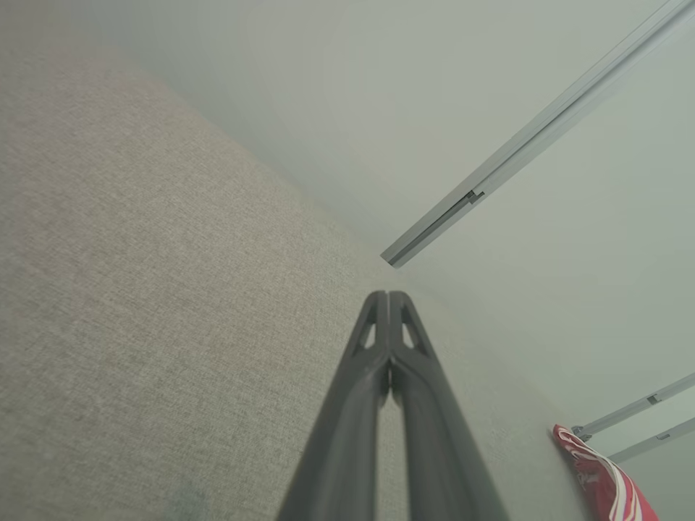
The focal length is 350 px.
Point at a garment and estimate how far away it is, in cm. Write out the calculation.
Location: (601, 481)
Opposite edges: (582, 489), (617, 465)
Size in pixels = √((617 - 582)² + (489 - 465)²) = 42 px
Actual size ≈ 5.9 cm
Distance = focal length × actual size / size in pixels = 350 × 5.9 / 42 = 49.2 cm
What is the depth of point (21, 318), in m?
0.14
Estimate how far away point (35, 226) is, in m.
0.17
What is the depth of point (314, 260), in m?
0.34
